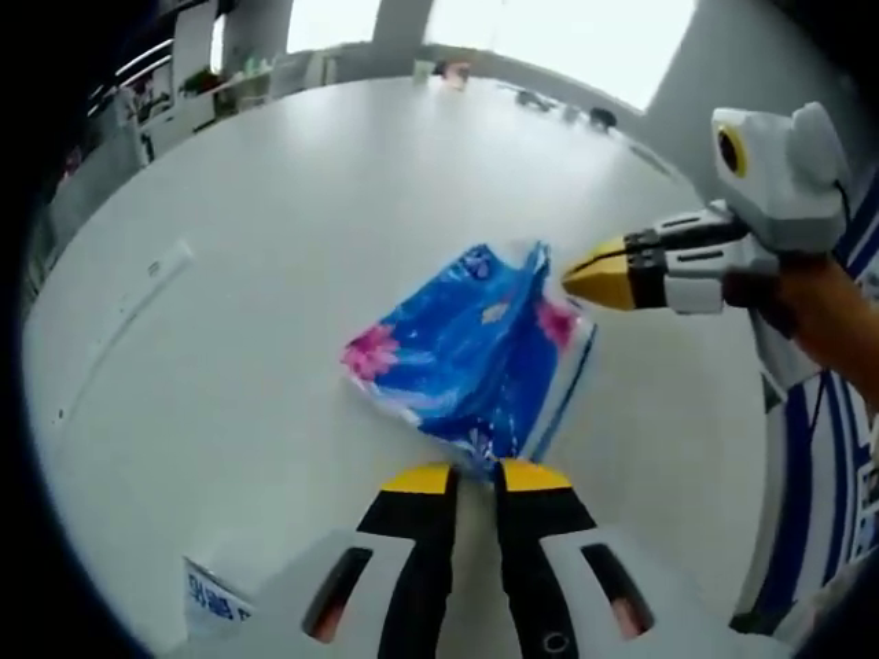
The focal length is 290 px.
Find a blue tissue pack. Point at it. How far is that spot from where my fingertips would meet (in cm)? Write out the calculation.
Where the fingertips would meet: pixel (461, 450), depth ≈ 12.4 cm
Blue tissue pack: pixel (462, 360), depth ≈ 14.3 cm
Forward = object depth - fingertip depth = 14.3 - 12.4 = 1.9 cm
Right of the fingertips ≈ 0.0 cm
Down from the fingertips ≈ -4.0 cm
Distance = √(forward² + right² + down²) = √(1.9² + 0.0² + (-4.0)²) = 4.4 cm
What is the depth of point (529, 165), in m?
0.352
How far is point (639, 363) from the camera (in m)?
0.196
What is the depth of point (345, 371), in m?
0.146
